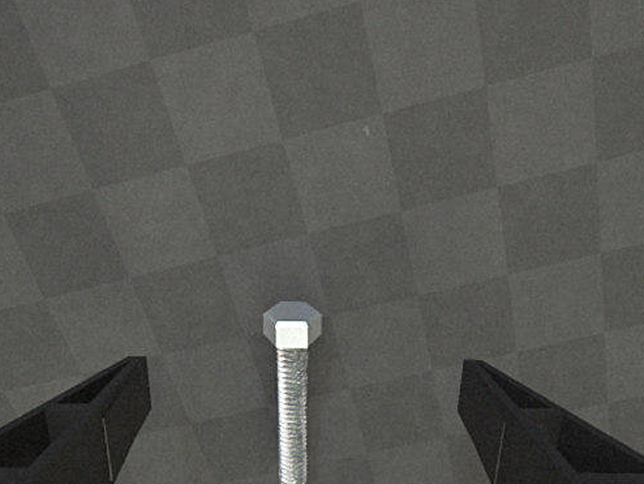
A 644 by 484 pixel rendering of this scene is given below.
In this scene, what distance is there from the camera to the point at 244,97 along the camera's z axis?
95 millimetres

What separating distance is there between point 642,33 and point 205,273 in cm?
11.2

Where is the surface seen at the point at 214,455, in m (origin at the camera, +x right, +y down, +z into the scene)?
(-0.032, 0.063, 0.126)

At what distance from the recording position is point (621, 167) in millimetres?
104

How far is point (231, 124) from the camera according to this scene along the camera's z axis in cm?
9.7

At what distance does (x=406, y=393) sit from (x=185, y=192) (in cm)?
8.0

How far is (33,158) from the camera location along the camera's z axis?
0.320 ft

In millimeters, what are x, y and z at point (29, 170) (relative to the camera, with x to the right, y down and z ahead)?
(-68, -17, 98)

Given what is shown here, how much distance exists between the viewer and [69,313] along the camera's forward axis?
0.361 feet

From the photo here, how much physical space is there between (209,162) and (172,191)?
1.1 centimetres

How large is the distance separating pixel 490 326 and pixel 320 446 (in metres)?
0.060

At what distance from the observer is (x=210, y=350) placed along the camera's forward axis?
0.115 meters

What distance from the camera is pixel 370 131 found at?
0.099m

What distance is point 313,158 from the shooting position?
0.100m
